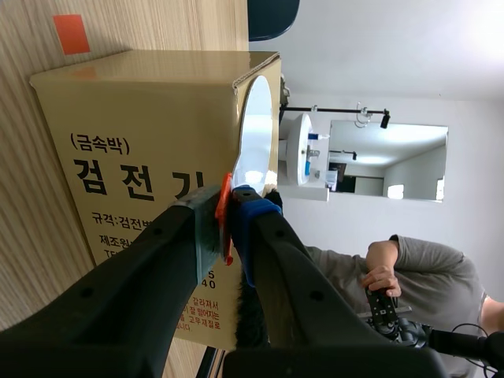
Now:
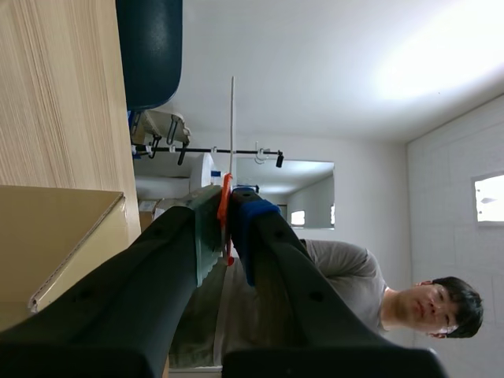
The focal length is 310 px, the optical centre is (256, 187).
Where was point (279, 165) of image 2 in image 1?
[384, 126]
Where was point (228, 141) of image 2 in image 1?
[328, 103]
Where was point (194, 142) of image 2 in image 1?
[293, 103]
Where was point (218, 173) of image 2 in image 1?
[315, 136]
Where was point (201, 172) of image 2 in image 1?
[299, 133]
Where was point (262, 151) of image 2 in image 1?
[366, 110]
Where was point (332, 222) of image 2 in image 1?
[439, 197]
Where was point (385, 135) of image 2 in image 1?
out of view
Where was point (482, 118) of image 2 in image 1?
out of view
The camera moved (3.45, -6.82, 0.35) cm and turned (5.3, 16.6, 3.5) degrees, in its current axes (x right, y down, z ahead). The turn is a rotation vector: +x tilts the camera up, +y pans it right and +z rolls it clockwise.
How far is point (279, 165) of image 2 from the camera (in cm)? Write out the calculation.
In image 1: (384, 126)
Lens distortion: small
With the camera's turn undone = (384, 126) rotated by (-5.3, -16.6, -3.5) degrees = (284, 154)
Parallax in y = 154 − 165 = -11 px
Pixels from centre = 154 − 187 = -33 px
Depth = (focal length × move down − pixels from centre × move ahead) ÷ parallax = (310 × (-6.82) − (-33) × 0.35) ÷ (-11) = (-2114.2 − (-11.55)) ÷ (-11) = -2102.65 ÷ (-11) = 191.2 cm
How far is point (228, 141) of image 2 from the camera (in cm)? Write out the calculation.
In image 1: (328, 103)
Lens distortion: small
With the camera's turn undone = (328, 103) rotated by (-5.3, -16.6, -3.5) degrees = (232, 133)
Parallax in y = 133 − 141 = -8 px, too small to triangulate
Depth by eye ≈ 250.2 cm
